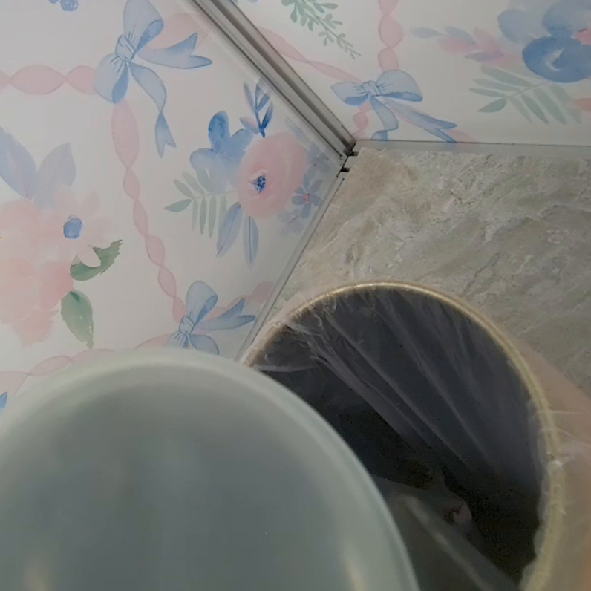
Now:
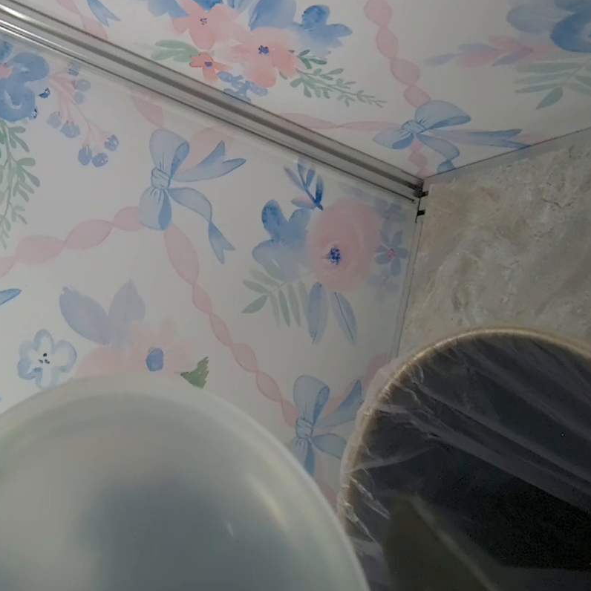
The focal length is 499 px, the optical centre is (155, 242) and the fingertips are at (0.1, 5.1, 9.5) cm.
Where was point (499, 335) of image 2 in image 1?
[414, 291]
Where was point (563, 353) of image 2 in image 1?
[461, 319]
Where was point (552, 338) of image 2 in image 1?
[460, 306]
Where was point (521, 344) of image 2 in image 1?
[429, 304]
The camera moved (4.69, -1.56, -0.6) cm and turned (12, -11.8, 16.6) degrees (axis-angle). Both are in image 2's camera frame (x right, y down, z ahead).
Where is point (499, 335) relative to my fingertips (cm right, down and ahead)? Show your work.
In image 1: (414, 291)
Lens distortion: small
Corrected for the turn = (414, 291) rotated by (-12, 11.8, -16.6) degrees = (593, 306)
Disparity in x = 593 - 499 = 94 px
Pixels from centre = 593 - 155 = 438 px
Depth = (focal length * move right - pixels from centre * move ahead) / disparity = (499 * 4.69 - 438 * (-0.6)) / 94 = (2340.31 - (-262.8)) / 94 = 2603.11 / 94 = 27.7 cm
Right of the camera ≈ 19.2 cm
Down from the camera ≈ 4.8 cm
Offset = (right, down, depth) - fingertips = (19.2, 4.8, 27.7) - (0.1, 5.1, 9.5) = (19.1, -0.3, 18.2) cm
Between the fingers? no
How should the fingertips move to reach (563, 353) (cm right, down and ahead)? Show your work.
In image 1: (461, 319)
Lens distortion: small
Corrected for the turn = (461, 319) rotated by (-12, 11.8, -16.6) degrees = (671, 323)
Disparity in x = 671 - 563 = 108 px
Pixels from centre = 671 - 155 = 516 px
Depth = (focal length * move right - pixels from centre * move ahead) / disparity = (499 * 4.69 - 516 * (-0.6)) / 108 = (2340.31 - (-309.6)) / 108 = 2649.91 / 108 = 24.5 cm
Right of the camera ≈ 20.1 cm
Down from the camera ≈ 5.1 cm
Offset = (right, down, depth) - fingertips = (20.1, 5.1, 24.5) - (0.1, 5.1, 9.5) = (20.0, 0.0, 15.0) cm
Between the fingers? no
